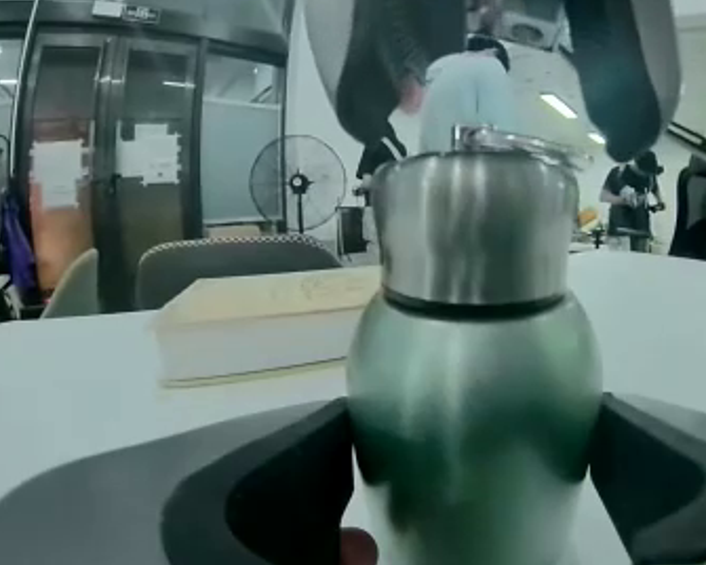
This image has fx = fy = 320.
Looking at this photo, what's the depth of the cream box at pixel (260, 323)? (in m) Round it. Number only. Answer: 0.23
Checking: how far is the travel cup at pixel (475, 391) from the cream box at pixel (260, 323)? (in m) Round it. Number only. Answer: 0.19
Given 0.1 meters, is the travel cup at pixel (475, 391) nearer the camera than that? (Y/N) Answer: Y
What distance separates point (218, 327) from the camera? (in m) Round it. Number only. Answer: 0.23
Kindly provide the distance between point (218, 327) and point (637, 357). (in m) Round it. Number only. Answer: 0.32
